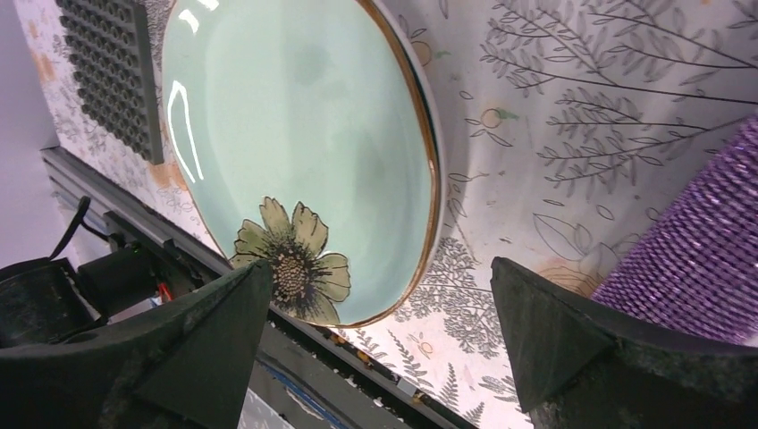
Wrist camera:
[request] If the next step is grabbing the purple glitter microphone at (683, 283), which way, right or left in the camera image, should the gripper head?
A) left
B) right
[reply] B
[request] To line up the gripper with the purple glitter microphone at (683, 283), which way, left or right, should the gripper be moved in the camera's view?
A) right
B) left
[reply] A
